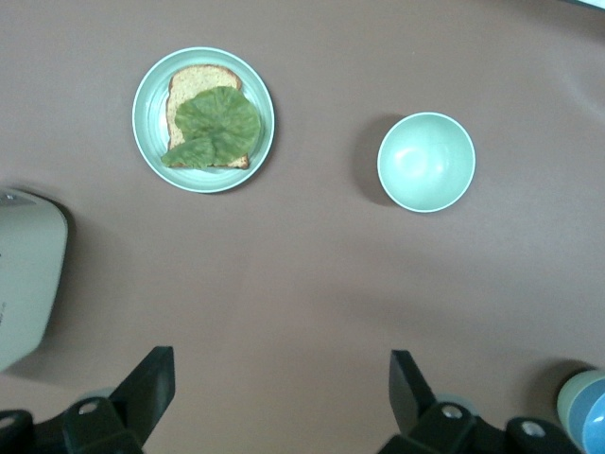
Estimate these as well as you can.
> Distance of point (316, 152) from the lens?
Close to 54.9 cm.
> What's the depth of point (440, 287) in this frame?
About 57.9 cm from the camera.
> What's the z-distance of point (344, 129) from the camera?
Roughly 54.5 cm.
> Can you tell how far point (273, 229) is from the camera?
Close to 56.2 cm.
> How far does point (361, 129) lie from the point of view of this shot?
Looks like 54.5 cm.
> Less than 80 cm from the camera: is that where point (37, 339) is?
Yes.
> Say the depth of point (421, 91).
54.0 cm.
